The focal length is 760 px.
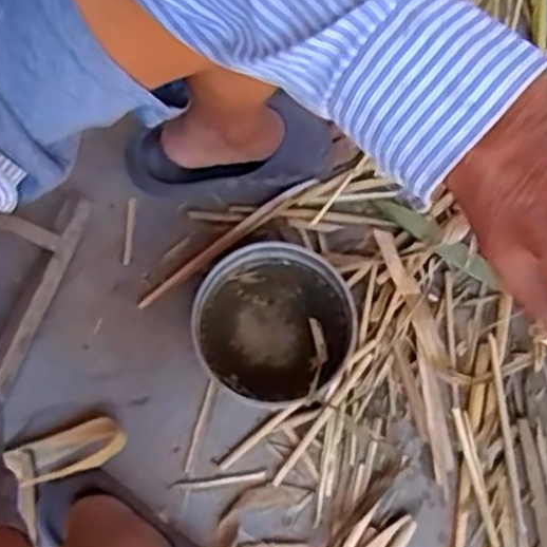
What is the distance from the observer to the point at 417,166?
295 mm

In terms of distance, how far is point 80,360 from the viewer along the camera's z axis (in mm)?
848

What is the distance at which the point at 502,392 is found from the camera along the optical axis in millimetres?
802

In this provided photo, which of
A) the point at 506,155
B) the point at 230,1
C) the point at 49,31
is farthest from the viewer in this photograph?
the point at 49,31

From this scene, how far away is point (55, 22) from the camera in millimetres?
420

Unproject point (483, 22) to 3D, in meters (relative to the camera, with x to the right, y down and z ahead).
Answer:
(0.079, -0.094, 0.280)

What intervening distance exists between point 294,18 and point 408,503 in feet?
2.024

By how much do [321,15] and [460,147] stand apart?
7.6cm

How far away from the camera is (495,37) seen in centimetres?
28.0

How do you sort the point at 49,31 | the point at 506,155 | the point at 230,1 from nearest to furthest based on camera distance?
the point at 506,155
the point at 230,1
the point at 49,31

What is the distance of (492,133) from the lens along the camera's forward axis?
0.282m

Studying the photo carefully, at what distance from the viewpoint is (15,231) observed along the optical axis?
0.797 m

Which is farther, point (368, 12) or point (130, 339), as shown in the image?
point (130, 339)

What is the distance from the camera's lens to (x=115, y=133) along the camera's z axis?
86.0 centimetres

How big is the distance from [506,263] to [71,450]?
0.619 meters

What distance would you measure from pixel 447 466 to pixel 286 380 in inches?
7.28

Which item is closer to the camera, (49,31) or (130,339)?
(49,31)

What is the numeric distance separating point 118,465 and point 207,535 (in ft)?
0.376

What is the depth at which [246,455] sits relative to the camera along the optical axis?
0.810 metres

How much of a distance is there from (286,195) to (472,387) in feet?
0.936

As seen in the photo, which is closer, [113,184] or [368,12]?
[368,12]

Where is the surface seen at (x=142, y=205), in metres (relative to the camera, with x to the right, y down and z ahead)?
(-0.147, -0.076, 0.851)

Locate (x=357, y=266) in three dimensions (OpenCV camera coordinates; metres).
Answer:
(0.091, -0.008, 0.834)
